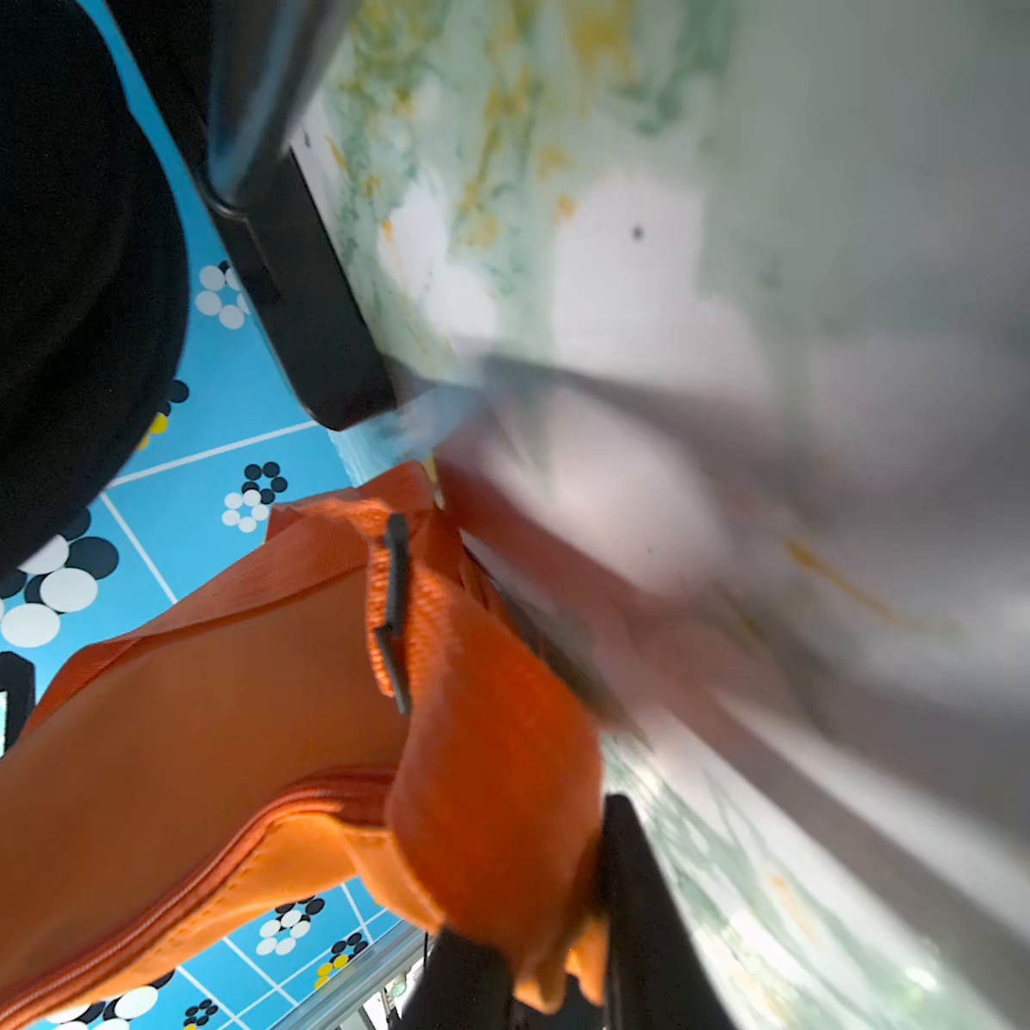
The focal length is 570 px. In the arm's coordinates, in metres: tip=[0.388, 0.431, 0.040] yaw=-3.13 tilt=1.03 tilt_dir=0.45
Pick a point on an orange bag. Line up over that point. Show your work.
Orange bag: pixel (31, 910)
Going straight down, the gripper lands at: (671, 734)
Gap right in the picture ≈ -0.056 m
Gap up in the picture ≈ -0.040 m
Picture right, in the arm's axes = (cos(yaw), sin(yaw)) = (cos(-3.13), sin(-3.13)) = (-1.000, -0.012)
Picture up, in the arm's axes = (-sin(yaw), cos(yaw)) = (0.012, -1.000)
Move = gap right × picture right + gap up × picture up = -0.056 × (-1.000, -0.012) + (-0.040) × (0.012, -1.000) = (0.056, 0.041) m
Goal = tip + move = (0.388, 0.431) + (0.056, 0.041) = (0.444, 0.472) m
Distance to move = √(0.056² + 0.041²) = 0.069 m
Lined up already (within 0.02 m)? 0.069 ≥ 0.02, so no
